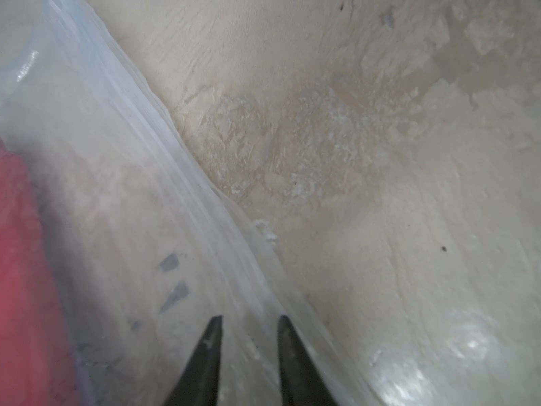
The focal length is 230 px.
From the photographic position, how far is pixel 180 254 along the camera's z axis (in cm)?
12.6

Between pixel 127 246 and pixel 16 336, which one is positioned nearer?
pixel 16 336

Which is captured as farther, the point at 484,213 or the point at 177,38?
the point at 177,38

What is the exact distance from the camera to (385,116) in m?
0.12

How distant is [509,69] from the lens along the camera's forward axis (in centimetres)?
11.4

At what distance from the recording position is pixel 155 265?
12.7 cm

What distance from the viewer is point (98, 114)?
6.13 inches

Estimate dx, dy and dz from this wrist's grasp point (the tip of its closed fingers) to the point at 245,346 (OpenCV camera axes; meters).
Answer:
(-0.004, 0.018, 0.017)

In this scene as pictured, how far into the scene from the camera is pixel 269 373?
0.11 meters

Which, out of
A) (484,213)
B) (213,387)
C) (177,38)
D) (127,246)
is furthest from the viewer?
(177,38)

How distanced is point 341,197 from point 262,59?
93 millimetres

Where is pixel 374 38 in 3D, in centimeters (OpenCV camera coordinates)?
(5.7, -8.6, 12.9)

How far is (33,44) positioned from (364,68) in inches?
11.02

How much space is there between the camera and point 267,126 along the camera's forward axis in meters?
0.13

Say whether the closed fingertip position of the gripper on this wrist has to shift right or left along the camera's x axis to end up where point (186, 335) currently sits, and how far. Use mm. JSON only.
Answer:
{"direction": "left", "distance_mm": 36}

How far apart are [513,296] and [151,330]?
165mm

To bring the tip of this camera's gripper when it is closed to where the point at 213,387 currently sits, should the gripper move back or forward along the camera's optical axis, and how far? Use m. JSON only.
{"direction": "back", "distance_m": 0.019}

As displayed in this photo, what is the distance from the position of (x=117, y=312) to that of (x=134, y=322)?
0.50 inches

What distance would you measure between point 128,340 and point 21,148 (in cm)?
16.9

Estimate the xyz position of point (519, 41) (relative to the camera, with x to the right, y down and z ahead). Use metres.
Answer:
(0.116, -0.071, 0.116)

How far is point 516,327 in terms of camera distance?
0.324 ft

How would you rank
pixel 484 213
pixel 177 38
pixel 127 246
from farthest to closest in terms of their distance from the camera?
1. pixel 177 38
2. pixel 127 246
3. pixel 484 213

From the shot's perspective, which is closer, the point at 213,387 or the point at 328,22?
the point at 213,387

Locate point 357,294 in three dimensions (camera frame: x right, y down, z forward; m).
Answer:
(0.040, 0.039, 0.110)

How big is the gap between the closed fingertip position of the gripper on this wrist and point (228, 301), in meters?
0.03

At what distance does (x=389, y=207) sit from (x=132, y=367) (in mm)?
155

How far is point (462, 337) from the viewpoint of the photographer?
0.10 metres
